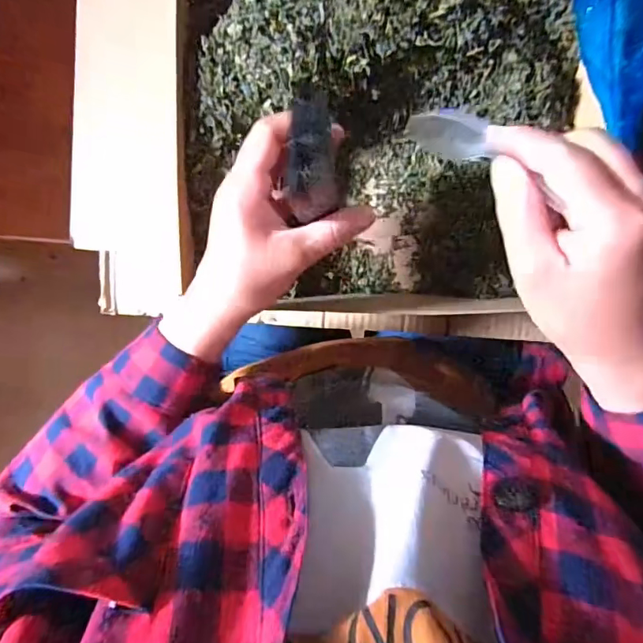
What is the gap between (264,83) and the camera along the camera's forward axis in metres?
0.358

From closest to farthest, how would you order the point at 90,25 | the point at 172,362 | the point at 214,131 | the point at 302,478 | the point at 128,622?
the point at 128,622, the point at 302,478, the point at 172,362, the point at 214,131, the point at 90,25

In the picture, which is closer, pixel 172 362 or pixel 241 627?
pixel 241 627

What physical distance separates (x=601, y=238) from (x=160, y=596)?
24.4cm

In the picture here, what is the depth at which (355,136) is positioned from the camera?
0.423 metres

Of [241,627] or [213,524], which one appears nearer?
[241,627]

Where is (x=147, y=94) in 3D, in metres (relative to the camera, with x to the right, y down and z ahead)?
(-0.173, -0.226, 0.476)

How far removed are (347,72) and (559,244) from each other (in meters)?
0.214

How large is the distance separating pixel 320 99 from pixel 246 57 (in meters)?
0.062

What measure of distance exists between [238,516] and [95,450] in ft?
0.475

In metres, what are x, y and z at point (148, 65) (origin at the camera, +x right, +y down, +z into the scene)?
(-0.170, -0.252, 0.470)

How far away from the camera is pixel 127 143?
0.468 meters

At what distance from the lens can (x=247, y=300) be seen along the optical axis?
310 mm

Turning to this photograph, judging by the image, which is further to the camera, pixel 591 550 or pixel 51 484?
pixel 51 484

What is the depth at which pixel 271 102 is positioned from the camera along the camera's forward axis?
36.3cm

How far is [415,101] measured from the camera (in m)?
0.403

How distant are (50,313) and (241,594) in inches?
51.38

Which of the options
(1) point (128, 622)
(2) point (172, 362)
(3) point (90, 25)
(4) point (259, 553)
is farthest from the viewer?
(3) point (90, 25)

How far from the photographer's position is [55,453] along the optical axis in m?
0.326

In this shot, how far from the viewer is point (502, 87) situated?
1.255ft

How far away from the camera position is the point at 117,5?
434 mm

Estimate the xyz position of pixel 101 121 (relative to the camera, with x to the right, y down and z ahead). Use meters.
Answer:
(-0.206, -0.187, 0.447)

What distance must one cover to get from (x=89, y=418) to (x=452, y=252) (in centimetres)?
31.9
